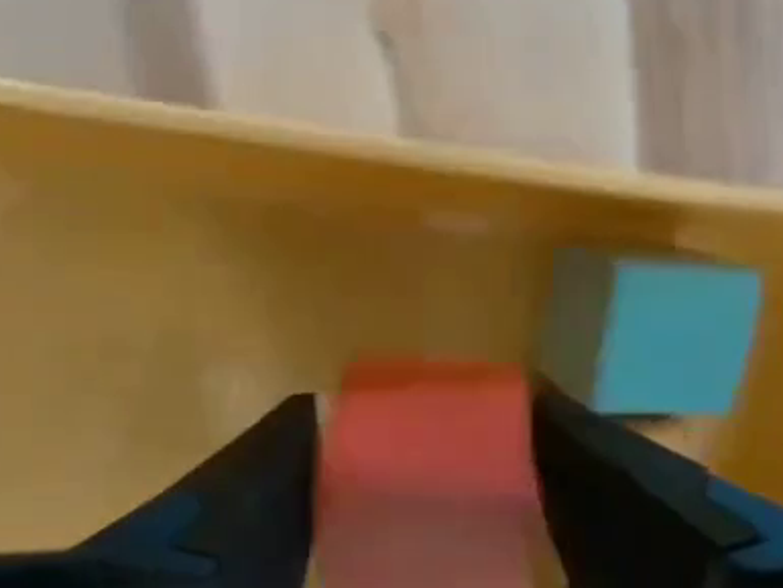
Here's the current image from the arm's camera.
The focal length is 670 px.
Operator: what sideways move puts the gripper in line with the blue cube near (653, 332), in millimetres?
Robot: 42 millimetres right
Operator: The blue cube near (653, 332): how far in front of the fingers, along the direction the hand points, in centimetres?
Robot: 1.8 centimetres
